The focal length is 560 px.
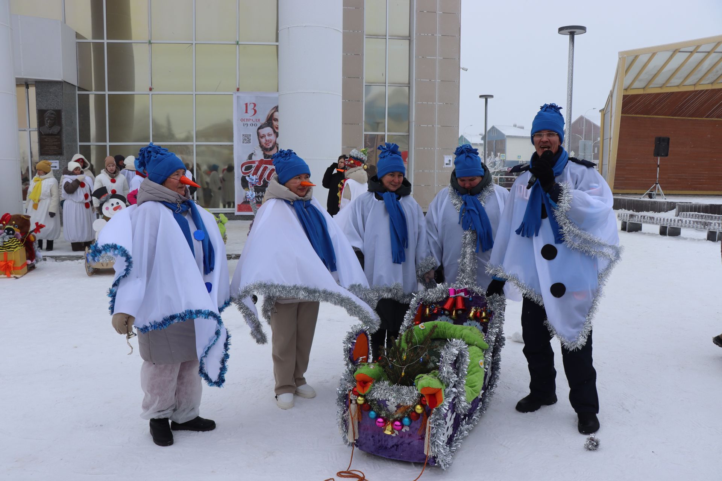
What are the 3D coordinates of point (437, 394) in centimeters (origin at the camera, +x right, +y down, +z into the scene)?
(38, 77, 282)

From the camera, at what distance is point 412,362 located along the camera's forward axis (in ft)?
10.3

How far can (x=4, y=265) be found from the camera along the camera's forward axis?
816cm

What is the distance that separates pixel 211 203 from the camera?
15523mm

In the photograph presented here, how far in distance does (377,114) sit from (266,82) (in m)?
3.31

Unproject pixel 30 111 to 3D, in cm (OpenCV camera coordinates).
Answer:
(-869, -340, 1477)

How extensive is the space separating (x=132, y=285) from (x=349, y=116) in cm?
1362

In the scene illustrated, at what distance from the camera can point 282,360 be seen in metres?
3.88

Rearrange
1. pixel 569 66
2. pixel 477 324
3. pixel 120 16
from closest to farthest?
pixel 477 324 → pixel 569 66 → pixel 120 16

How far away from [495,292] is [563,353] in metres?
0.58

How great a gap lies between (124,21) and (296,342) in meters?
14.0

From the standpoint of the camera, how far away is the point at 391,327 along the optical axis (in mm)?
4270

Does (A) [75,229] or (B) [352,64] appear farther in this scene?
(B) [352,64]

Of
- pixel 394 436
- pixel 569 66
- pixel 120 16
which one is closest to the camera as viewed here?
pixel 394 436

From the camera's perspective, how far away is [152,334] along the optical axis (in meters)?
3.16

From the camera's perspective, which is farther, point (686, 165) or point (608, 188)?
point (686, 165)

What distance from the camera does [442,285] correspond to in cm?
395

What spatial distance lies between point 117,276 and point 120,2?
14.6 m

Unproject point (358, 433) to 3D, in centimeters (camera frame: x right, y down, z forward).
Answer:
(-2, 105, 305)

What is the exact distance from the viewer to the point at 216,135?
15.3 metres

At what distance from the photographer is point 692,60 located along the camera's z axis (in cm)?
2105

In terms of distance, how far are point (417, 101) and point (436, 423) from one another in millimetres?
14293

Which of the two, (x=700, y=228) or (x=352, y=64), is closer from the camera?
(x=700, y=228)
